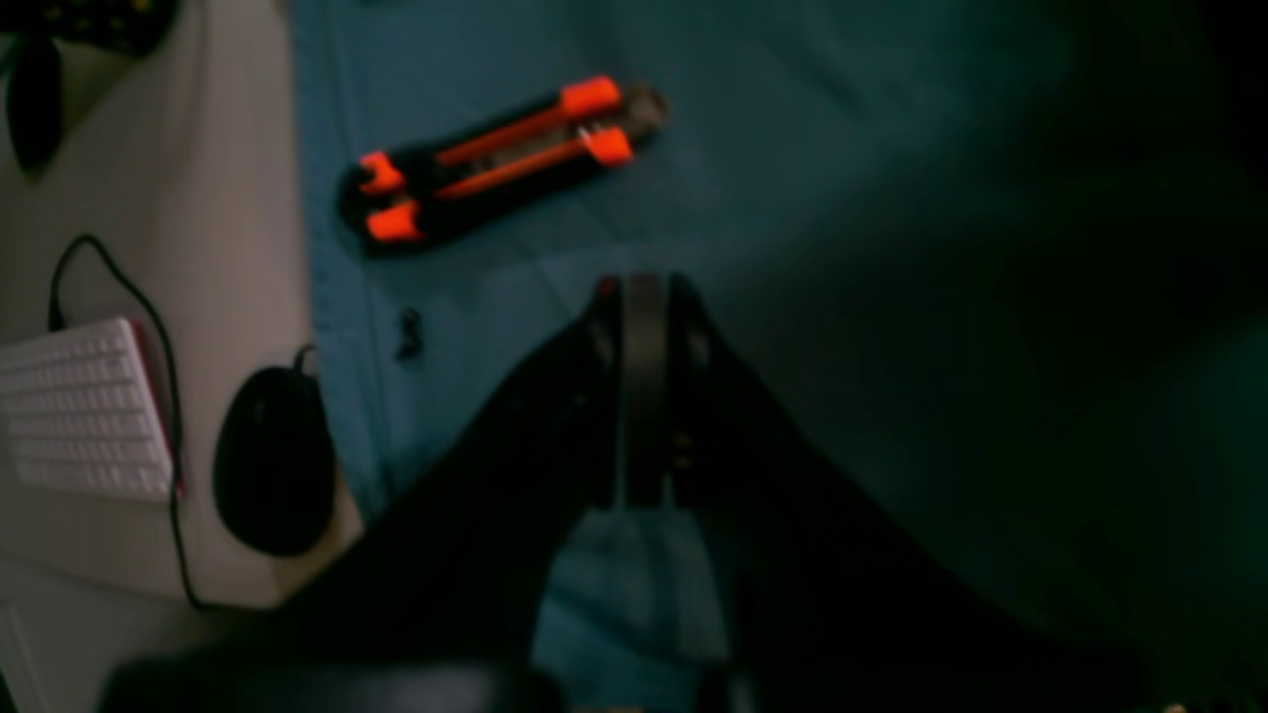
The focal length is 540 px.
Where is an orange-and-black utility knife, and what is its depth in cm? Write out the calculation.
Location: (424, 191)
Endpoints: (490, 122), (519, 205)
Apparent size = sqrt((519 - 490)^2 + (205 - 122)^2) = 88 px
Physical size: about 3.4 cm
Depth = focal length * physical size / apparent size = 540 * 3.4 / 88 = 20.9 cm
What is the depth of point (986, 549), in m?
0.166
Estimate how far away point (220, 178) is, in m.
0.314
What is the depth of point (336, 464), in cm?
28.3
